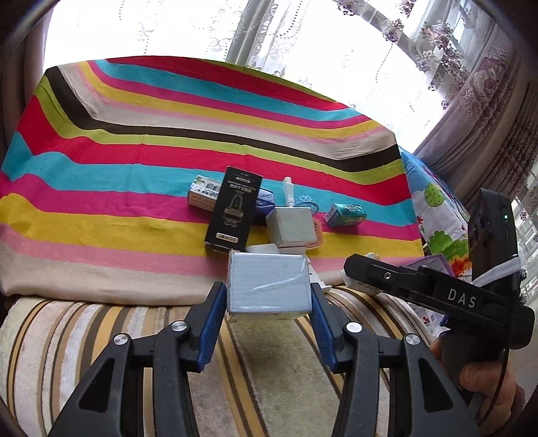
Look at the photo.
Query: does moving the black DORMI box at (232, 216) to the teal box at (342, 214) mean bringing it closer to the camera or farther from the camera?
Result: Farther
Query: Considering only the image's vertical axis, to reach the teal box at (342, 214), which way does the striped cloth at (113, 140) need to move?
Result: Down
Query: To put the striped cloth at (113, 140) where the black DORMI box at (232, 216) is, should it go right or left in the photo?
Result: Right
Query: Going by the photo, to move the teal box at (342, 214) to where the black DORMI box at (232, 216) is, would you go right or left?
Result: Left
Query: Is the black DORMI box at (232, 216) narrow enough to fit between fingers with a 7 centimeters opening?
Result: Yes
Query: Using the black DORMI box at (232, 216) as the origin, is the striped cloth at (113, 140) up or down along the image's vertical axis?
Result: Up
